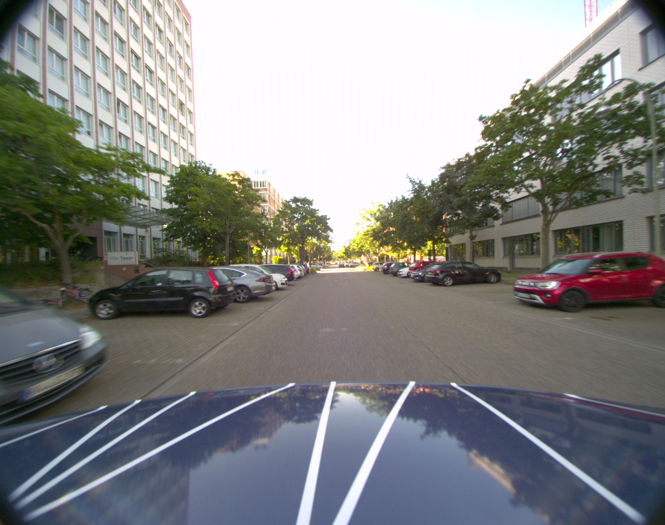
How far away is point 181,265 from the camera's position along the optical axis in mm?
21390

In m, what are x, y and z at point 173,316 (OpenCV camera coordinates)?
(-4.65, 1.50, 6.78)

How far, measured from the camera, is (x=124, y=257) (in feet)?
56.8

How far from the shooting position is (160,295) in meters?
6.48

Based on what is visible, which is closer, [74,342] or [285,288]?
[74,342]

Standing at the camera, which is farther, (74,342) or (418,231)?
(418,231)

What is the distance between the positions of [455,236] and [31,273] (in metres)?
39.8

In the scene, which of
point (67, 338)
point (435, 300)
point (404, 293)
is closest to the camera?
point (67, 338)

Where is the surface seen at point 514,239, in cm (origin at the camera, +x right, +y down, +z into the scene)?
(1500, -213, 1943)

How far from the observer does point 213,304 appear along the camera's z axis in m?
6.68

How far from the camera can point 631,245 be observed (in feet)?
45.6

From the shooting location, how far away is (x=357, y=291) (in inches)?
506

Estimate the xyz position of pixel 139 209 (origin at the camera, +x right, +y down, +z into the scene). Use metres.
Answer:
(-17.35, -4.97, 20.88)

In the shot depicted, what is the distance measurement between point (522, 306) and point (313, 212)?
92.7 feet

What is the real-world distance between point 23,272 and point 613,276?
22642 millimetres

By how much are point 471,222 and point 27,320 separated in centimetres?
2915

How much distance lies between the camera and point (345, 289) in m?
14.3

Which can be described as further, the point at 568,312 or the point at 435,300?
the point at 435,300

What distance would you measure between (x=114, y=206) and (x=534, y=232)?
29.2 m

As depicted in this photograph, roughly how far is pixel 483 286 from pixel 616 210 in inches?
412

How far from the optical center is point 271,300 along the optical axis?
1082 cm

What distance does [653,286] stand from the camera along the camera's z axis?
625cm

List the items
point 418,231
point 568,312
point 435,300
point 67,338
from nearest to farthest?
point 67,338, point 568,312, point 435,300, point 418,231
